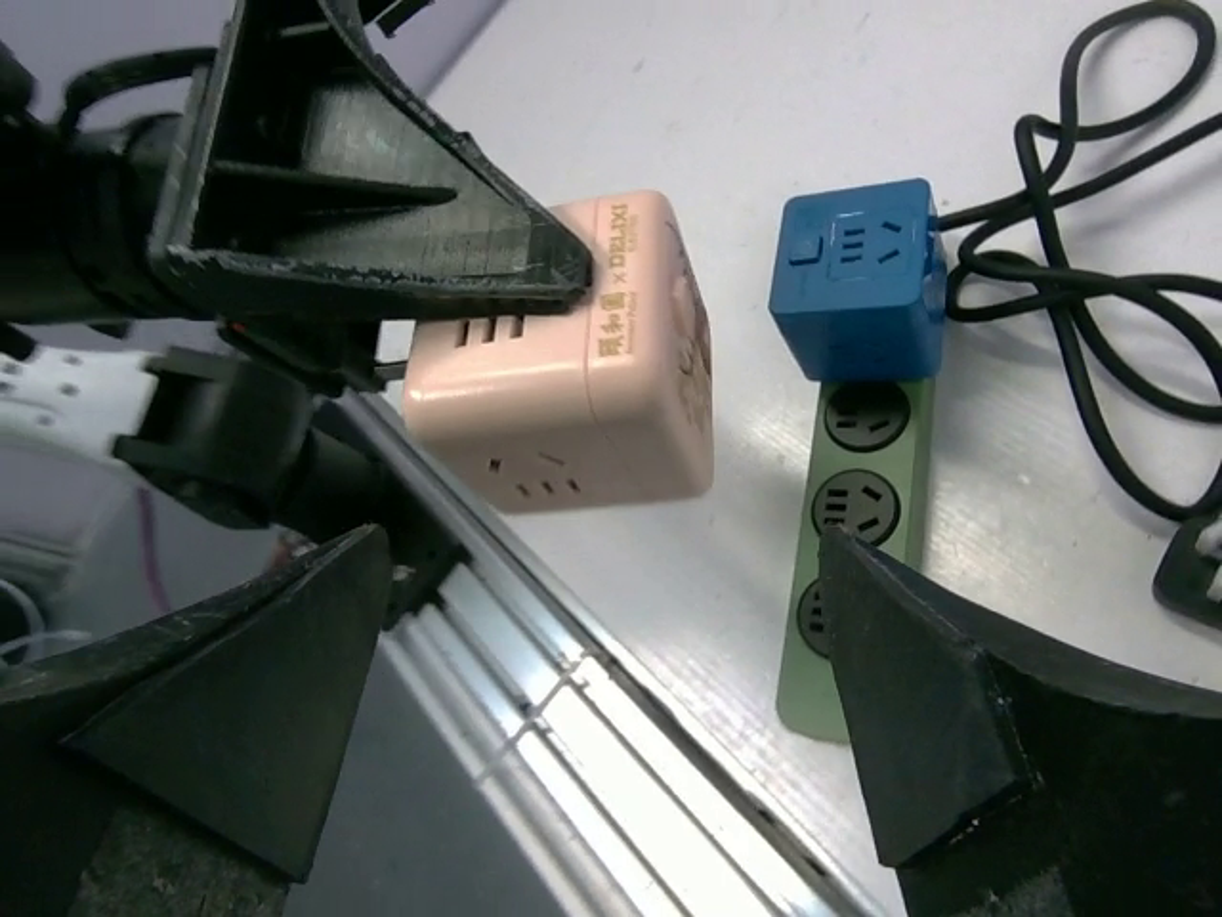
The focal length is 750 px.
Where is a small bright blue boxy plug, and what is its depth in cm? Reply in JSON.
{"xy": [860, 277], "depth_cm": 29.0}
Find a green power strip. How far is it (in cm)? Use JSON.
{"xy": [871, 430], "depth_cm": 32.6}
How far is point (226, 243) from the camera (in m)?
0.157
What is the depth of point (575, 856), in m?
0.343
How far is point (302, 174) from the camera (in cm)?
15.7
